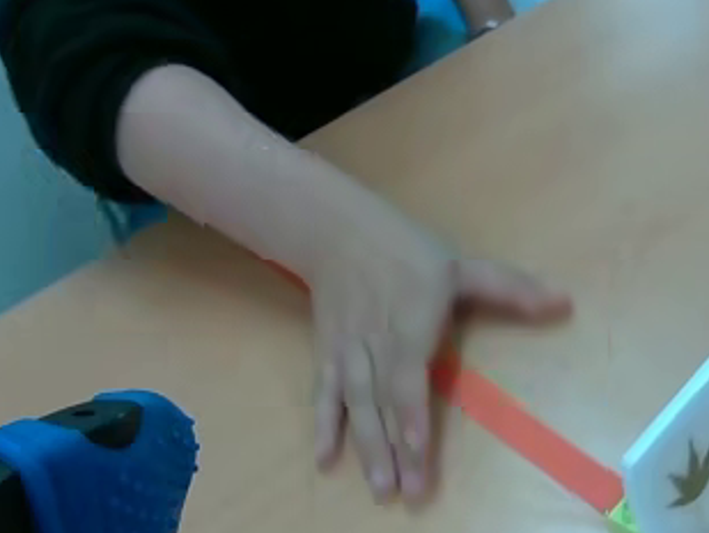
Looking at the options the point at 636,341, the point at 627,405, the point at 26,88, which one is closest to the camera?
the point at 627,405

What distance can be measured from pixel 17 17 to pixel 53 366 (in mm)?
213

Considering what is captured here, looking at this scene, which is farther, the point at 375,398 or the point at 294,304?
the point at 294,304

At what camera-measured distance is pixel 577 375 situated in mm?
431

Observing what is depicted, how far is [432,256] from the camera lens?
0.47 meters

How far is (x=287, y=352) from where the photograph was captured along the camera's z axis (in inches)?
19.97

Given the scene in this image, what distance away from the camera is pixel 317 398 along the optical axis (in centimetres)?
46.3

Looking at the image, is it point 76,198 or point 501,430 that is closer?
point 501,430

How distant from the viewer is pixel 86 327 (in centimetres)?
58.2

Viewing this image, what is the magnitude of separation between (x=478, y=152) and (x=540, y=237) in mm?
113

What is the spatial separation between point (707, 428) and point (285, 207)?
10.53 inches

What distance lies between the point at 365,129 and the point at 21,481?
0.61 metres

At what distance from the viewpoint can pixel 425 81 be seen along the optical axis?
0.72 meters

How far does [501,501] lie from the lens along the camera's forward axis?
38.5 cm

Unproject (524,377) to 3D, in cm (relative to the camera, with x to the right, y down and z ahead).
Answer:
(8.4, 5.5, 44.1)

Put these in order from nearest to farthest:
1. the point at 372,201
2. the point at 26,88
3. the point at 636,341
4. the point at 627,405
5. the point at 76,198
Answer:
the point at 627,405 < the point at 636,341 < the point at 372,201 < the point at 26,88 < the point at 76,198

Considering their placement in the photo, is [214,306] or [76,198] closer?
[214,306]

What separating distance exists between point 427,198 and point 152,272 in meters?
0.18

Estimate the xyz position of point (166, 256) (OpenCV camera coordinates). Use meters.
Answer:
(-0.122, -0.005, 0.621)

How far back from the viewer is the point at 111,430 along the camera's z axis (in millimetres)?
99

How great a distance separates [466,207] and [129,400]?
477 millimetres

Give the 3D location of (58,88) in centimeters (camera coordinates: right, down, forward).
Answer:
(-17.1, -10.2, 57.1)

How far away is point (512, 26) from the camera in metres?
0.76
